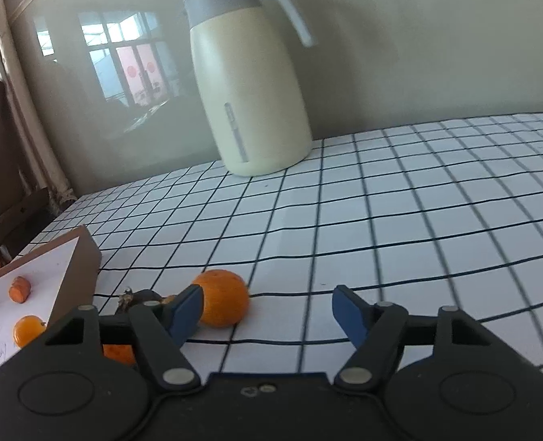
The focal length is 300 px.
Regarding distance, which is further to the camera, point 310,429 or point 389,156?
point 389,156

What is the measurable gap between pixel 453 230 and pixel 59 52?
0.775 meters

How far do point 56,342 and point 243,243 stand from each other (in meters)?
0.211

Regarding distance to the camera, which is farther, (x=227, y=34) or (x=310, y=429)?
(x=227, y=34)

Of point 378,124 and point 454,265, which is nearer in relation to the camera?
point 454,265

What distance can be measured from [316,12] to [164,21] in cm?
26.2

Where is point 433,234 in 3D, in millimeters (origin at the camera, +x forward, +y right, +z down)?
(206, 124, 11)

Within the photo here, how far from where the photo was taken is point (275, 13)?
0.378 m

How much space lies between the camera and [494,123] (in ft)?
1.125

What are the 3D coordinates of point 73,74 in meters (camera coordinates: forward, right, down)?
(0.491, -0.433, -0.320)

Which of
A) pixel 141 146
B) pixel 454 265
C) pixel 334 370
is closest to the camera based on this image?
pixel 334 370

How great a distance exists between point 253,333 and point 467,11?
53.3 cm

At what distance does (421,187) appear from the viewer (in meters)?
0.264

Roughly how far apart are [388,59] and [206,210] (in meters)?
0.355

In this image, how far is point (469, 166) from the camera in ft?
0.881

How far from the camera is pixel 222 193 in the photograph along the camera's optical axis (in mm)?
383

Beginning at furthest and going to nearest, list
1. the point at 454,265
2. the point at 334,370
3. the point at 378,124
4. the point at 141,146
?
the point at 141,146 → the point at 378,124 → the point at 454,265 → the point at 334,370

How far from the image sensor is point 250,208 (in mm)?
324

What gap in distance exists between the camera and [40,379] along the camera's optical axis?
0.043 meters

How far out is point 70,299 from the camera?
20.6 cm

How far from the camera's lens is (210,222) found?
32.2cm

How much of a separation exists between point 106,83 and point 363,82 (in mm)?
491

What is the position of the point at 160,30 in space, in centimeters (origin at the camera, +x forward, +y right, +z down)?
(42.5, -19.6, -33.8)
